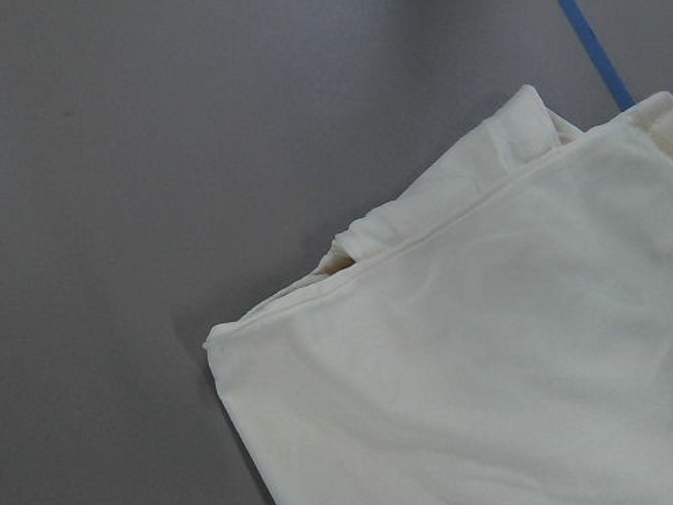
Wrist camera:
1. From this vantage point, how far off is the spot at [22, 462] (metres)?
The spot at [22, 462] sits about 0.266 metres away.
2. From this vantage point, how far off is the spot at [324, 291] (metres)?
The spot at [324, 291] sits about 0.286 metres away.
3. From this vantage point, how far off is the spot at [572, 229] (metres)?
The spot at [572, 229] sits about 0.320 metres away.
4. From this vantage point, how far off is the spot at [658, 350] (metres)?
The spot at [658, 350] sits about 0.303 metres away.
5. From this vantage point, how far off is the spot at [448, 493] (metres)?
The spot at [448, 493] sits about 0.272 metres away.
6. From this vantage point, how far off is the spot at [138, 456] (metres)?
The spot at [138, 456] sits about 0.270 metres away.
